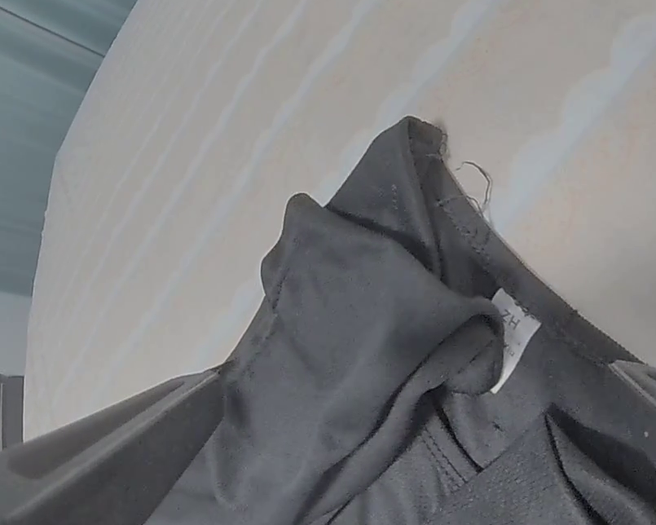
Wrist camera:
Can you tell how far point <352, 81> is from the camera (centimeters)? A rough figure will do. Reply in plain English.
Point <352, 81> sits about 22 cm away.
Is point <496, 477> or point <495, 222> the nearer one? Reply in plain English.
Going with point <496, 477>.
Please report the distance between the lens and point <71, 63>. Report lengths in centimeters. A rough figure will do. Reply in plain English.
Roughly 143 cm from the viewpoint.
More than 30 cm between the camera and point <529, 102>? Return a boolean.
false
